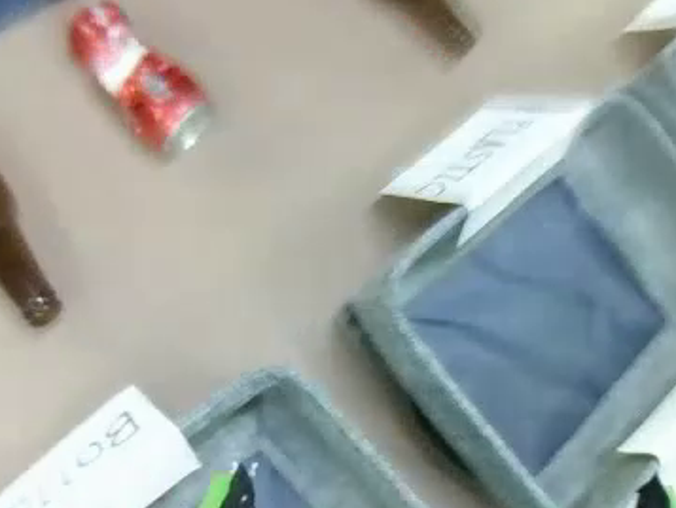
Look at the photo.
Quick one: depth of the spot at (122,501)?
Roughly 34.3 cm.
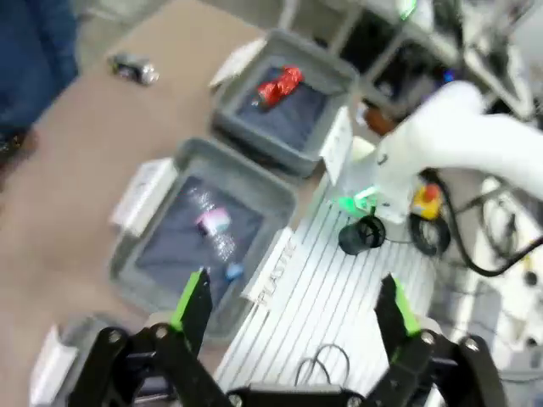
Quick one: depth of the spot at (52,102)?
Roughly 54.9 cm.
